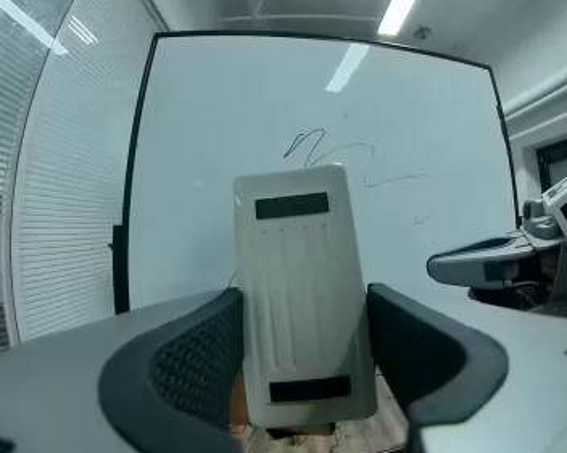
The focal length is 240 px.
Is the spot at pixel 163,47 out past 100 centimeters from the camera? no
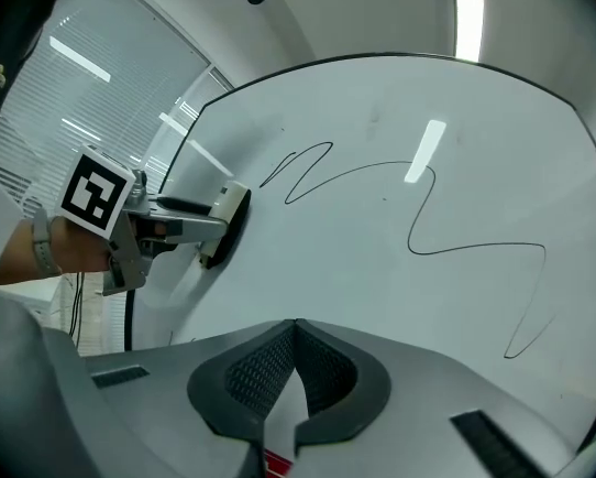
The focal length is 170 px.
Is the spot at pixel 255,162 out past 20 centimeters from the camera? yes
